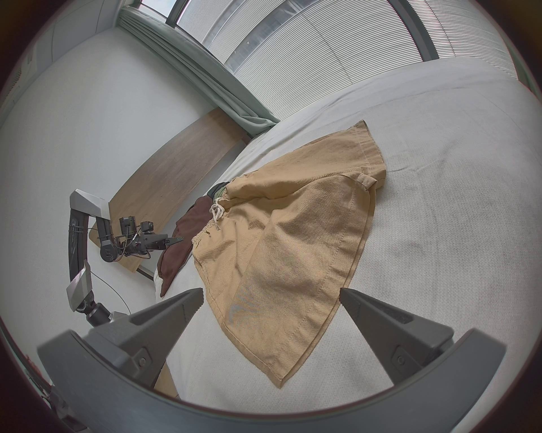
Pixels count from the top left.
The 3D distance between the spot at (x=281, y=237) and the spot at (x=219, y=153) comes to 120 centimetres.
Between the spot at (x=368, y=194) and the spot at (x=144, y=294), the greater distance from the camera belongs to the spot at (x=144, y=294).
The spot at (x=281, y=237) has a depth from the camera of 18 centimetres.
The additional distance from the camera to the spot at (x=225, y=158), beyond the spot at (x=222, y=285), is 94 centimetres.
